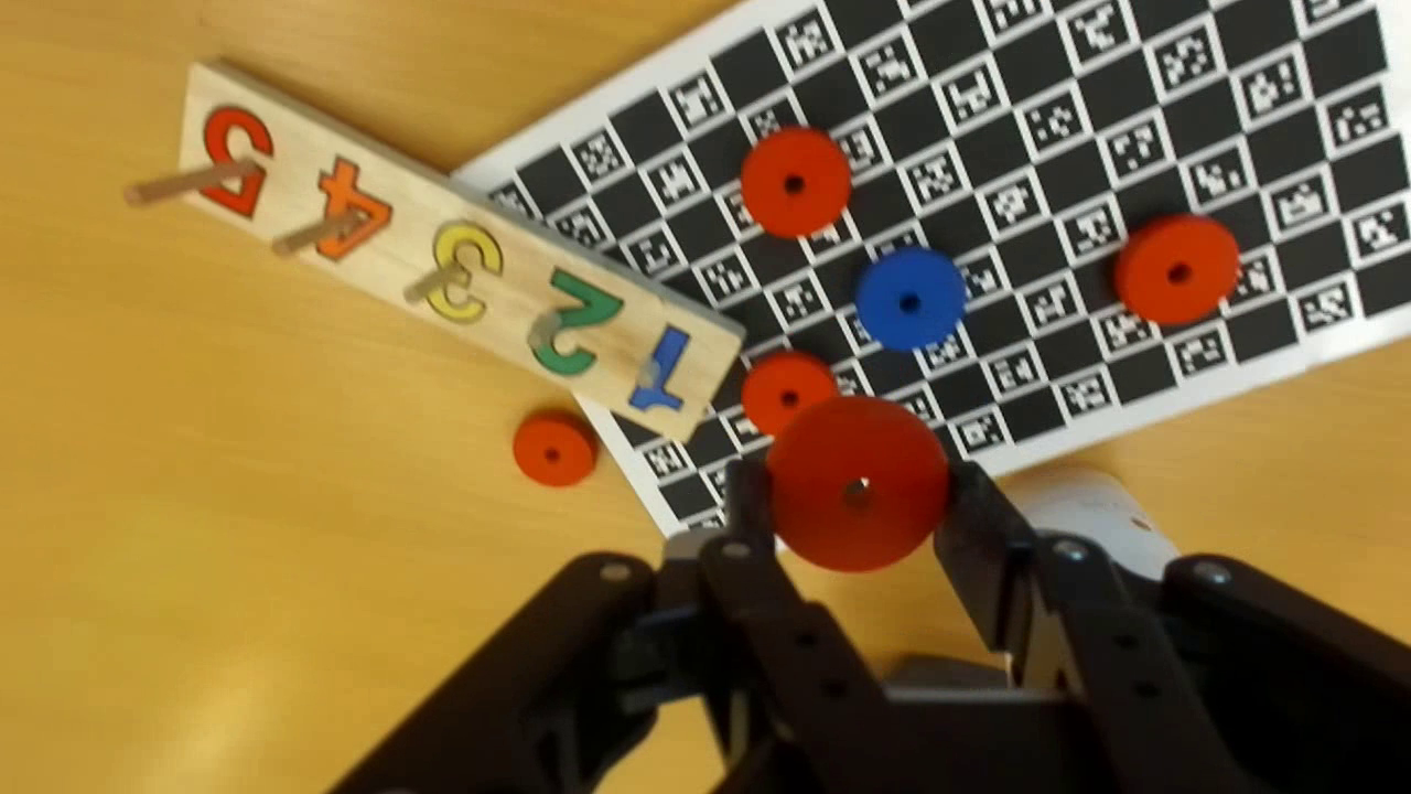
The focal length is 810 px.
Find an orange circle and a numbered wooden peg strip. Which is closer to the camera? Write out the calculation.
Orange circle: at (849, 452), depth ≈ 16.1 cm
Numbered wooden peg strip: at (408, 225), depth ≈ 29.3 cm
Depths: 16.1 < 29.3
Closer to the camera: orange circle
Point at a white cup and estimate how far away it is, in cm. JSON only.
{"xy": [1086, 508], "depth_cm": 30.8}
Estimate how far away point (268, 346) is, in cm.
34.7
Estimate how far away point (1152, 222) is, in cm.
26.9
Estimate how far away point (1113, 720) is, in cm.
8.3
